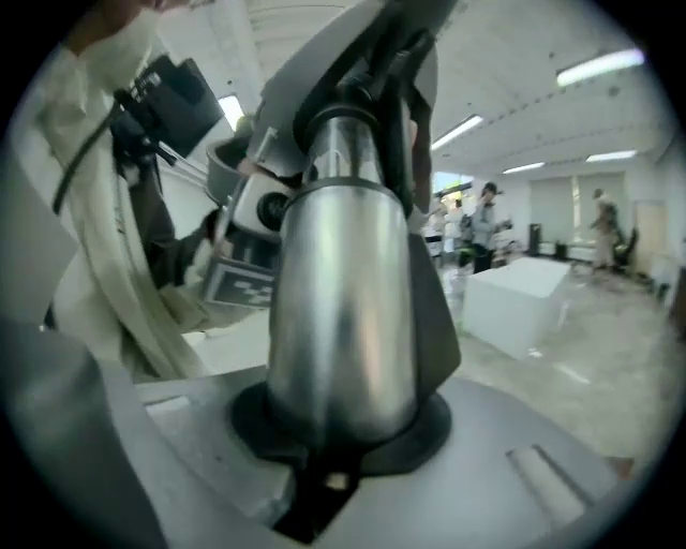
<question>What depth does the camera see the spot at (442, 275) at? A rough figure will do. Use a full sentence.</question>
<answer>In camera coordinates, the spot at (442, 275) has a depth of 327 centimeters.</answer>
